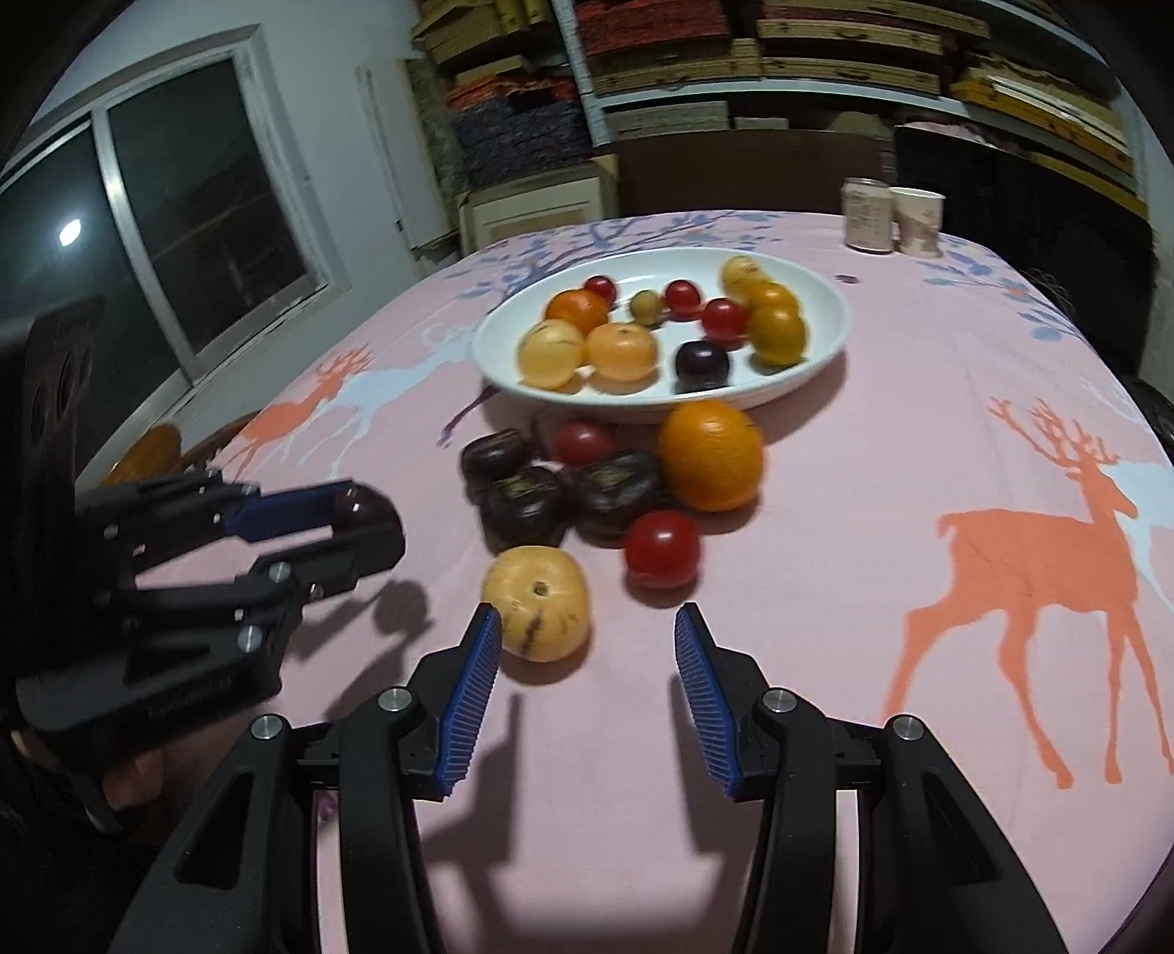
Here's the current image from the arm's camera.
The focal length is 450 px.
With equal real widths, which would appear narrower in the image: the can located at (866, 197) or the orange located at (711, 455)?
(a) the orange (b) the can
b

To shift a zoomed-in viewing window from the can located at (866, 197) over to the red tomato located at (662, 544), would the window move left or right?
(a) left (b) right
a

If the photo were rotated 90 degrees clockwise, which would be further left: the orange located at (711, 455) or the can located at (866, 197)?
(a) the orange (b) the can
a

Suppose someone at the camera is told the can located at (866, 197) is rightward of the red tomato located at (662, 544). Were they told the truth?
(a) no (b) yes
b

